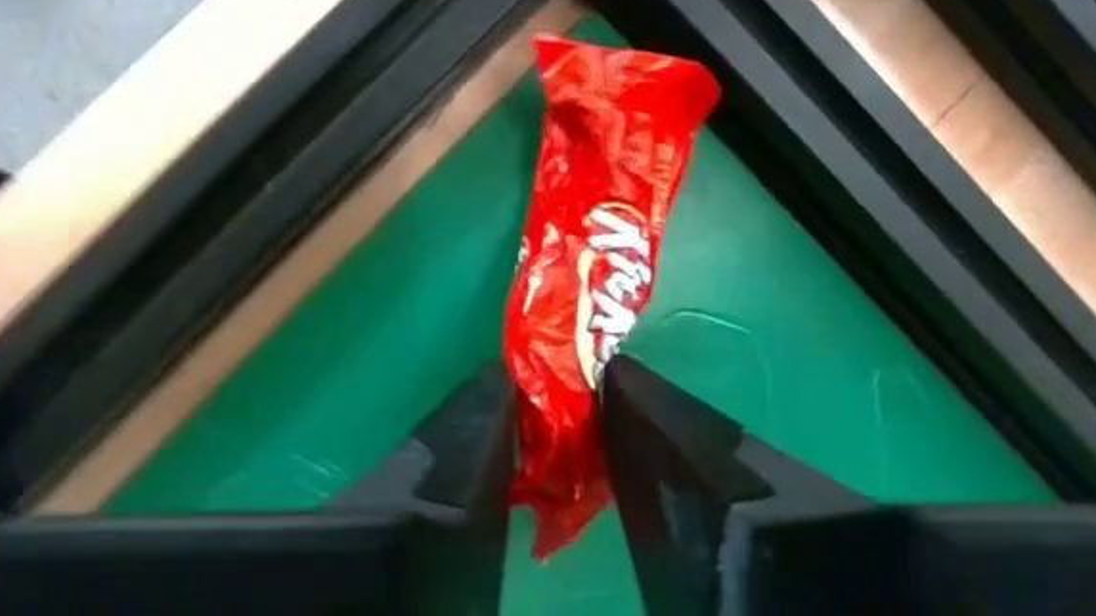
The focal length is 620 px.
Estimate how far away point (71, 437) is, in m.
0.10
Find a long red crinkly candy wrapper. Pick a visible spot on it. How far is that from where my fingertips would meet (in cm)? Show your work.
Where the fingertips would meet: pixel (567, 381), depth: about 10.9 cm
Long red crinkly candy wrapper: pixel (632, 98), depth: about 10.3 cm
Ahead = object depth - fingertip depth = 10.3 - 10.9 = -0.6 cm
Right of the fingertips: about 1.0 cm
Down from the fingertips: about -4.8 cm
Total distance = sqrt(ahead^2 + right^2 + down^2) = sqrt((-0.6)^2 + 1.0^2 + (-4.8)^2) = 4.9 cm
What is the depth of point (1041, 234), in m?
0.13
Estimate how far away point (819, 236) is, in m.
0.12
